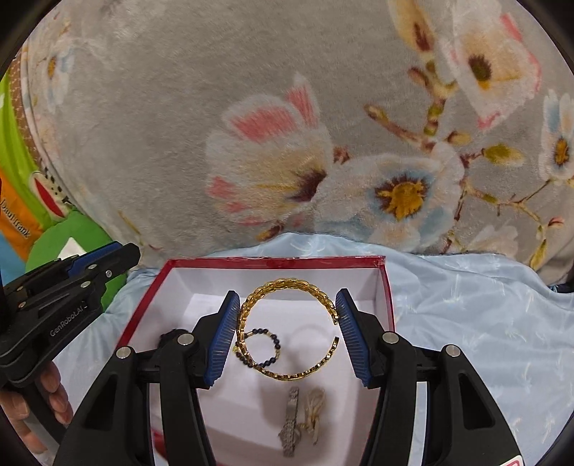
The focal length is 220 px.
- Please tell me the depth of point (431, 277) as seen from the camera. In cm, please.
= 26.3
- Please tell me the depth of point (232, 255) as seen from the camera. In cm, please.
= 34.9
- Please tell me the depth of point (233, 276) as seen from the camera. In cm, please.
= 31.4
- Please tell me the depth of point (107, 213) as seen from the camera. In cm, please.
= 35.2
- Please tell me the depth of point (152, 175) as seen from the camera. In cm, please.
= 27.7
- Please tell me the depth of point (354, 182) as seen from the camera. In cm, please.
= 25.3
